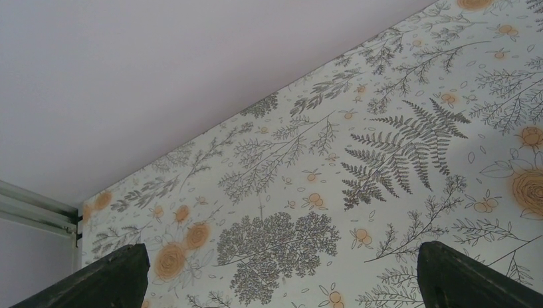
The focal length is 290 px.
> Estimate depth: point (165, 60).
The depth is 336 mm.
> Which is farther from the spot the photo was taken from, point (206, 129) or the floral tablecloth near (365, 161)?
Point (206, 129).
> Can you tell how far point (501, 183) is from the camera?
Around 250 mm.
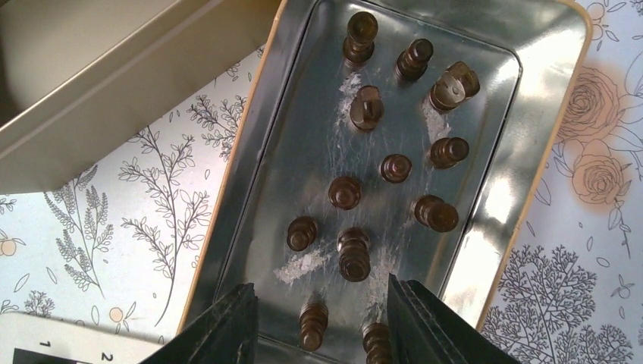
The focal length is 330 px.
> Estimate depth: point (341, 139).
The depth is 174 mm.
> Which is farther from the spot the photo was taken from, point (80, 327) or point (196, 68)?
Point (80, 327).
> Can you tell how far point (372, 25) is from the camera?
Around 141 mm.
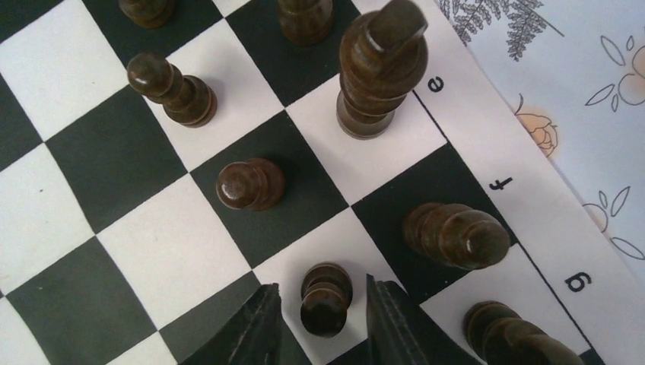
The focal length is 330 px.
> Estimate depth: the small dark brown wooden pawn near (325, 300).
The depth is 77 mm.
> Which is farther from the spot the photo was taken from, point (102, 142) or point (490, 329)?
Point (102, 142).
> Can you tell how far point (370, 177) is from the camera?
Around 102 mm.
